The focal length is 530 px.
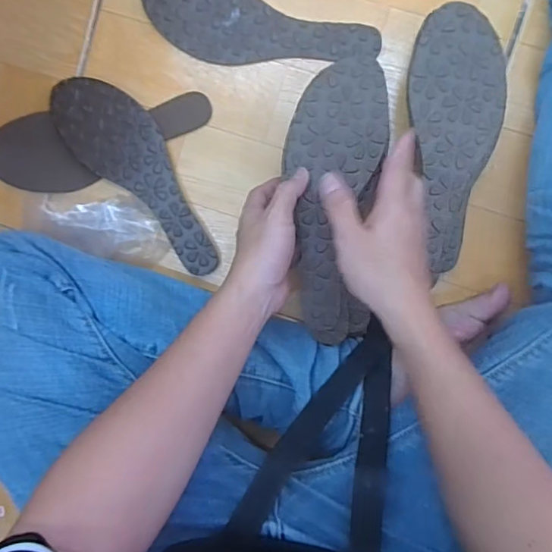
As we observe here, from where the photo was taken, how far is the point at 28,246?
1.477ft

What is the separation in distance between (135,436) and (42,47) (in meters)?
0.408

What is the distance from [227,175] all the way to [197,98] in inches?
3.21

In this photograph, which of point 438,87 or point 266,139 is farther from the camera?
point 266,139

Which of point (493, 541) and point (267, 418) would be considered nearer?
point (493, 541)

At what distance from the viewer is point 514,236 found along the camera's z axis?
517 mm

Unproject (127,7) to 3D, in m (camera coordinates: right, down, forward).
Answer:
(-0.149, -0.269, 0.530)

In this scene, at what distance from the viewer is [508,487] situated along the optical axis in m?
0.342

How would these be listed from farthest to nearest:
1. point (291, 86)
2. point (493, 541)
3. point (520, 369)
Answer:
point (291, 86)
point (520, 369)
point (493, 541)

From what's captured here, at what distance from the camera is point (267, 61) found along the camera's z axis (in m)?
0.523

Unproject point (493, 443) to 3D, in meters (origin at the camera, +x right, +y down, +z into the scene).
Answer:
(0.144, 0.111, 0.350)

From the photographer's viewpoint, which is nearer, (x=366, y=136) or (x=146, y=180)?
(x=366, y=136)

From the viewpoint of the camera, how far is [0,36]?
52.9 cm

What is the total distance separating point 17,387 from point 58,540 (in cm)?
14.7

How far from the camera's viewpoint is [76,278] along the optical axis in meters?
0.447

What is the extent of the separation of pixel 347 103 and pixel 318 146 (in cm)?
4.5

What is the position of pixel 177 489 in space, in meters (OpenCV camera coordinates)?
(-0.069, 0.151, 0.373)

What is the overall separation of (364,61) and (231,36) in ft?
0.474

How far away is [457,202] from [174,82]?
301mm

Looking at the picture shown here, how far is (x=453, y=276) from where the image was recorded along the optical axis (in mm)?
545

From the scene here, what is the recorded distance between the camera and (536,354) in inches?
15.93

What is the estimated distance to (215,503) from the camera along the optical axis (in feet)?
1.352

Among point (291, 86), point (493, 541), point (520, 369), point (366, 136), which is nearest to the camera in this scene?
point (493, 541)
